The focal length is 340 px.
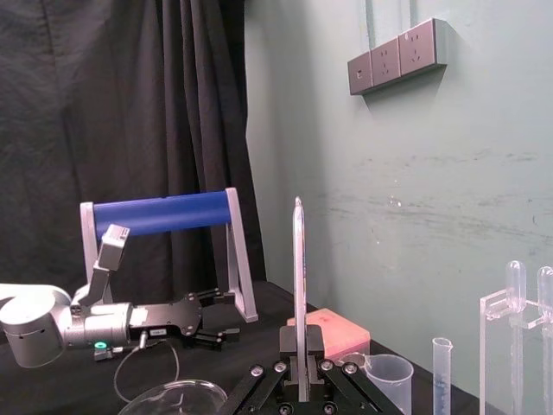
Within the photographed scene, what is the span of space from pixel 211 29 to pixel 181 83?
22.4 centimetres

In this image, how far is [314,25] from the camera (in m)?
1.039

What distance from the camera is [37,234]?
1.246m

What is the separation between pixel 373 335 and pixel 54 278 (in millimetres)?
1164

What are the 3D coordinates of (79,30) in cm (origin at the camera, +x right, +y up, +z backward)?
(-71.2, 64.7, -119.5)

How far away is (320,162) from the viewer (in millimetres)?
1126

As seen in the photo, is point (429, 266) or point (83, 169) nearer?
point (429, 266)

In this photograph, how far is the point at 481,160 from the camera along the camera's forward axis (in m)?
0.646

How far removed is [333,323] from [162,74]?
3.527 feet

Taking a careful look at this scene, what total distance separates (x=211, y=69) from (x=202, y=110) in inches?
4.90

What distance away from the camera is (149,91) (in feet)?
4.021

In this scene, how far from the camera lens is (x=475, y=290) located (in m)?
0.697

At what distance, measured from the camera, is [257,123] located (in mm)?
1487

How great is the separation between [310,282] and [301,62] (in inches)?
30.98

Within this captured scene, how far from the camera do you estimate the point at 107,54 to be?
121.7cm

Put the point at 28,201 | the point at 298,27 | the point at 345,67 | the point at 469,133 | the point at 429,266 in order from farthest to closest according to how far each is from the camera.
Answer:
the point at 28,201 > the point at 298,27 > the point at 345,67 > the point at 429,266 > the point at 469,133

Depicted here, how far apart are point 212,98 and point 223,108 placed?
43 millimetres

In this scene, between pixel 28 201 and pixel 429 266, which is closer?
pixel 429 266

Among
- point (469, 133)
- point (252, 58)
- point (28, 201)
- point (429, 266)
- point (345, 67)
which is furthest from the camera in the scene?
point (252, 58)

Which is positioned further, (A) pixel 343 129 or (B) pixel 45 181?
(B) pixel 45 181

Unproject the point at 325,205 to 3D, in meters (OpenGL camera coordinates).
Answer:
(0.151, 0.025, -1.139)

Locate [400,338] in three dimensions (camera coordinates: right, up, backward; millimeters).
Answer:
(326, -339, -915)

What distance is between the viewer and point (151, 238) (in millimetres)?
1232
